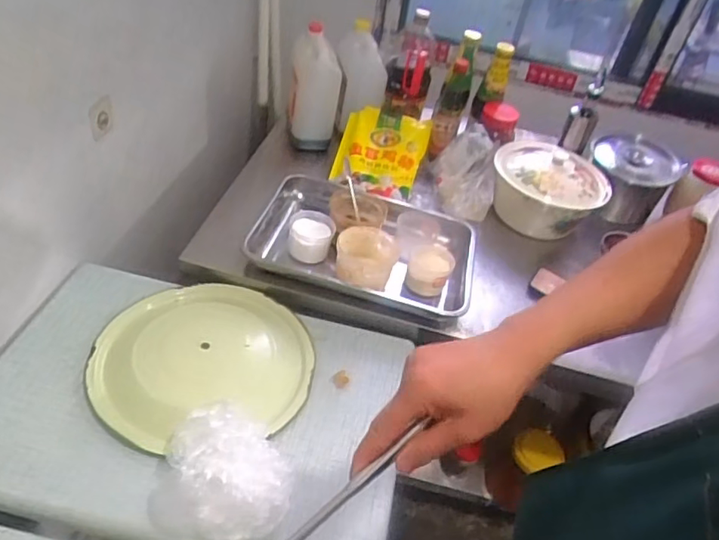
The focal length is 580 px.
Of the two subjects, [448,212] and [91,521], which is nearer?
[91,521]

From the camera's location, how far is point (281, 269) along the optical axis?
941mm

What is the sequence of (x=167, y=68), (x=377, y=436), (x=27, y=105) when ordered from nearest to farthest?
(x=377, y=436) → (x=27, y=105) → (x=167, y=68)

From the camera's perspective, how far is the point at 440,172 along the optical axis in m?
1.212

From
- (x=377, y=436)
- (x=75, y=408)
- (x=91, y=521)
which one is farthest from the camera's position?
(x=75, y=408)

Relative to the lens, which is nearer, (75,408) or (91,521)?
(91,521)

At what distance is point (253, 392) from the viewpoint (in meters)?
0.801

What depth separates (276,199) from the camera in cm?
106.5

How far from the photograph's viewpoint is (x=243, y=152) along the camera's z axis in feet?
5.014

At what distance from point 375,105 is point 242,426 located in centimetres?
78.1

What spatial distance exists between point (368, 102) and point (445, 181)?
23.2cm

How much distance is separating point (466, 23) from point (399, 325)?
3.647 feet

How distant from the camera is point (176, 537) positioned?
0.660m

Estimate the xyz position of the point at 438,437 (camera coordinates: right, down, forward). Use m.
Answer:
(0.055, 0.117, 0.405)

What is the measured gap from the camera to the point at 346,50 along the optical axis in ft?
3.805

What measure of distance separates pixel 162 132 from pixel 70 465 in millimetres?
756

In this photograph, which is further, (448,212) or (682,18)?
(682,18)

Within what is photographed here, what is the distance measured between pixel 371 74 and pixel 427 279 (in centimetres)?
48.7

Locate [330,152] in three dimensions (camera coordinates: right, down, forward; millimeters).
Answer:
(-62, -252, 1243)

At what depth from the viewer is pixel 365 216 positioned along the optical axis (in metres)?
1.052

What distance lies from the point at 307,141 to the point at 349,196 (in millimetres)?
229

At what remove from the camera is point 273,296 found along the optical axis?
0.942 metres

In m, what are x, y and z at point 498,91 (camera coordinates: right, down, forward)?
(0.293, -0.376, 1.228)
